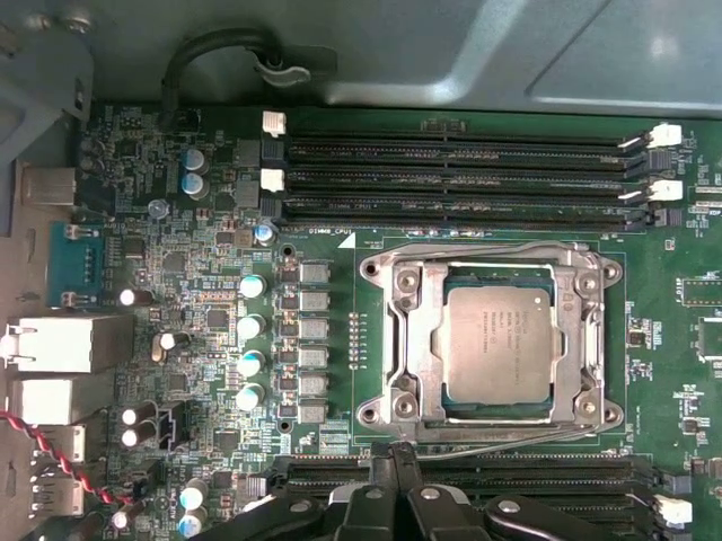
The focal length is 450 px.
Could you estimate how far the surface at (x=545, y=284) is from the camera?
16.9cm
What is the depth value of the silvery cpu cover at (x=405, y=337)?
16.6cm
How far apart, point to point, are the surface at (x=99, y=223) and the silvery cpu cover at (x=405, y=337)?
12.4cm
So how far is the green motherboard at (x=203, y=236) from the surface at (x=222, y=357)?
4.7cm
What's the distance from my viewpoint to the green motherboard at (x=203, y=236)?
17.0cm
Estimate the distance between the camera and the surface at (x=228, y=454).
16.8cm
